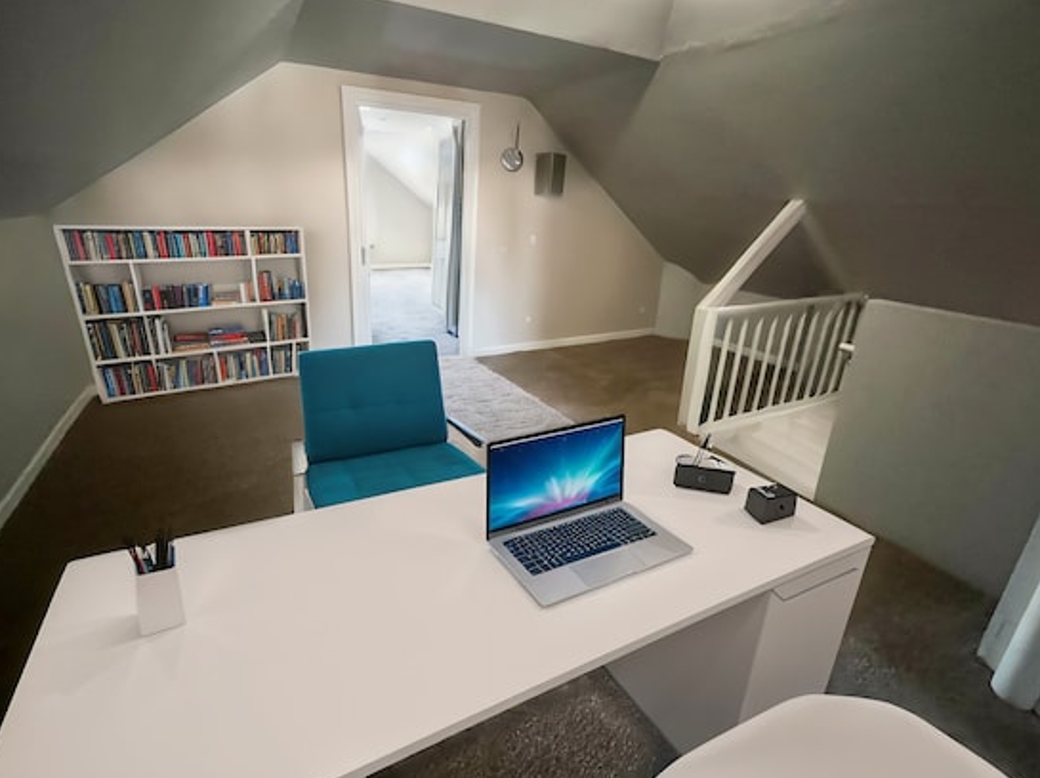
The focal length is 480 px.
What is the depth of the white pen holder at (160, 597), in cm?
81.7
